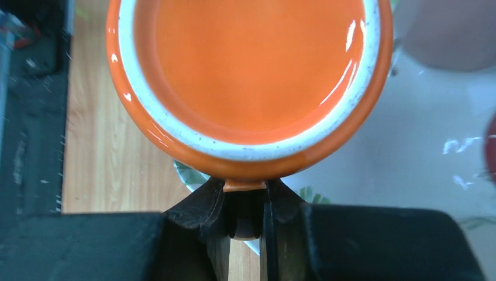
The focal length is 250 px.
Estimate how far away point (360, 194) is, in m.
0.183
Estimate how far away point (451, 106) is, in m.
0.169
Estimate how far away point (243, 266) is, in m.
0.213
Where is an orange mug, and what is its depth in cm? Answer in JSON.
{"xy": [248, 78], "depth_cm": 7.8}
